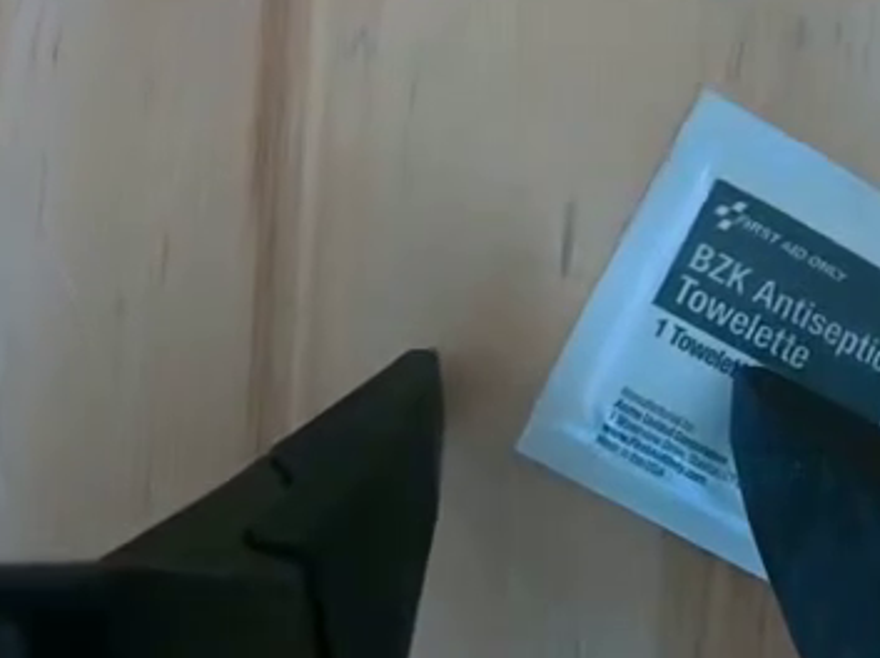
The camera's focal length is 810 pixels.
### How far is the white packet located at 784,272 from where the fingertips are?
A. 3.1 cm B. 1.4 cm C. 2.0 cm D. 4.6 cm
A.

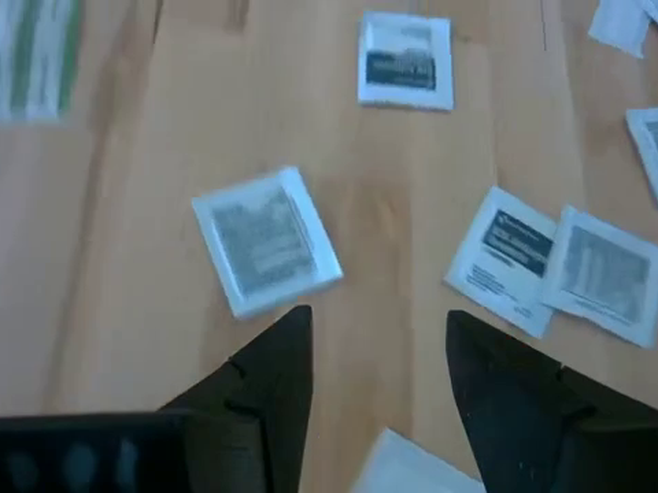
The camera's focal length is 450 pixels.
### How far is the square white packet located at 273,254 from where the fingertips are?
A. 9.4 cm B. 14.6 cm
A.

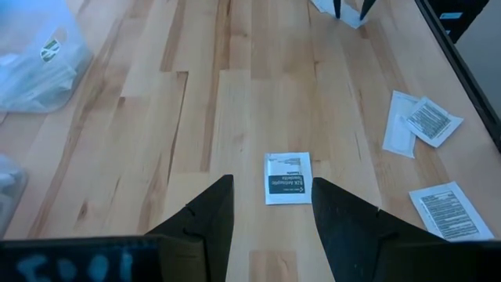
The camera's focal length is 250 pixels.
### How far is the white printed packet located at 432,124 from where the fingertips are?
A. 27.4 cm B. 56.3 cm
A.

